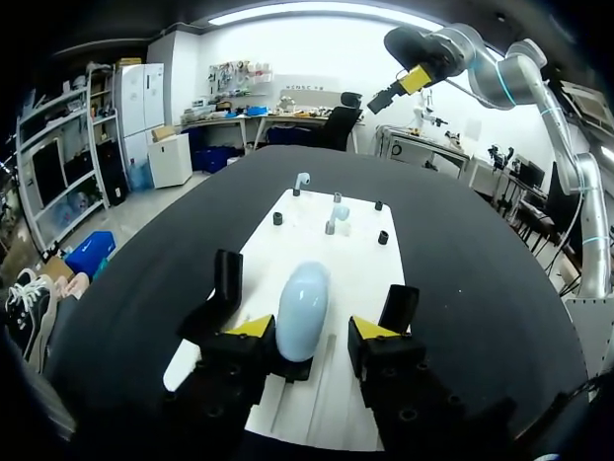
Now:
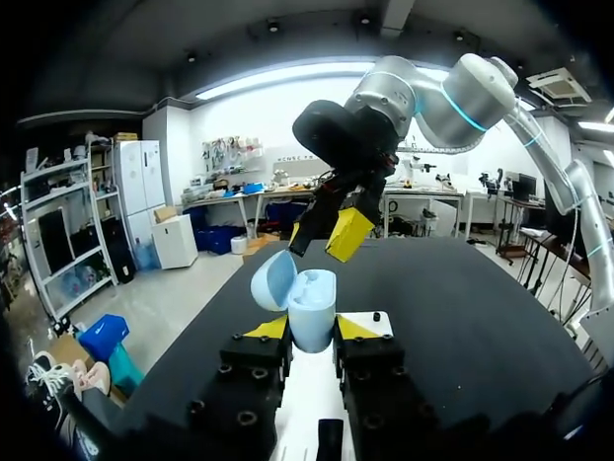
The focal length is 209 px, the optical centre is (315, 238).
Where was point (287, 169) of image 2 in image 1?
[294, 97]
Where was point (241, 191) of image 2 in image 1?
[244, 112]
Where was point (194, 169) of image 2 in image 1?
[198, 91]
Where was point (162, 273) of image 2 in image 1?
[154, 193]
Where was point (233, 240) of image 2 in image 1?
[230, 160]
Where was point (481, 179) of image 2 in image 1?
[490, 150]
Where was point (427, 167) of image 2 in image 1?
[439, 122]
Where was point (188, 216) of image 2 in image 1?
[186, 135]
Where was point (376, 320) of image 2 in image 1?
[375, 207]
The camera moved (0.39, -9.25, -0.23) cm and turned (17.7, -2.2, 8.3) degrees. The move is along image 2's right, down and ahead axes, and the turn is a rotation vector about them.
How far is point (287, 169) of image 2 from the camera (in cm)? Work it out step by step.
Same point in image 1: (294, 97)
Lens distortion: too large to triangulate
Depth by eye ≈ 299.9 cm
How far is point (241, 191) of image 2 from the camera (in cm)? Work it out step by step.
Same point in image 1: (244, 112)
Lens distortion: too large to triangulate
Depth by eye ≈ 293.4 cm
